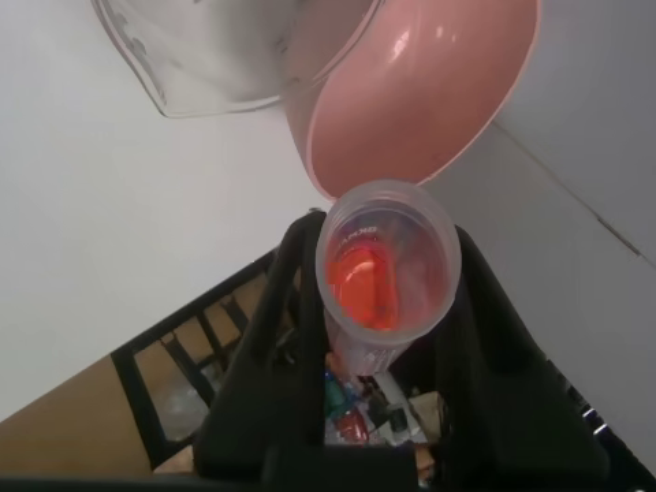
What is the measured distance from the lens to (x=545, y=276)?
0.505m

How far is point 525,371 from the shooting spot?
0.255 feet

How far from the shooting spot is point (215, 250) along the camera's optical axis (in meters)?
0.360

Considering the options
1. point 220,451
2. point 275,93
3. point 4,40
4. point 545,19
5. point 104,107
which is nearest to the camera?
point 220,451

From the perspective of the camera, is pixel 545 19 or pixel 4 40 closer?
pixel 4 40

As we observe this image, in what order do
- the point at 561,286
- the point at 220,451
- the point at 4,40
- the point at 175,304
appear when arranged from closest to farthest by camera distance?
1. the point at 220,451
2. the point at 4,40
3. the point at 175,304
4. the point at 561,286

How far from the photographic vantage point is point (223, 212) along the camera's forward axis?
0.330 meters

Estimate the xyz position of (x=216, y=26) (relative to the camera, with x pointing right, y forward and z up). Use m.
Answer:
(-0.055, 0.220, 0.108)

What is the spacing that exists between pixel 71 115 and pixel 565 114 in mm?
341

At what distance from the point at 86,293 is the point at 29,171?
0.384 feet

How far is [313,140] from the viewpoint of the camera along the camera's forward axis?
0.869 ft

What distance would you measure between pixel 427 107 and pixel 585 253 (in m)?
0.244

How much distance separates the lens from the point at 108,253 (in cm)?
29.8

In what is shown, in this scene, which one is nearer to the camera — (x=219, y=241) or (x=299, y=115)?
(x=299, y=115)

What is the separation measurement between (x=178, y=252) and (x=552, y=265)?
0.391 metres

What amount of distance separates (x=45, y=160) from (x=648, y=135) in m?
0.364

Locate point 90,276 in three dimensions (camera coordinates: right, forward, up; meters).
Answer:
(-0.162, 0.305, -0.021)

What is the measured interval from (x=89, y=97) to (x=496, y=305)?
209mm

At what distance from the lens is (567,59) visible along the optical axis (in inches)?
12.36

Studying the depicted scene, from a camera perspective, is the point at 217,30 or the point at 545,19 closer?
the point at 217,30

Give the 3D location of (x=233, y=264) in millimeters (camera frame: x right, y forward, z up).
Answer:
(-83, 390, -16)

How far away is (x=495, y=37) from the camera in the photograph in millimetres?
254

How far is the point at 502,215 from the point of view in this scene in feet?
1.712
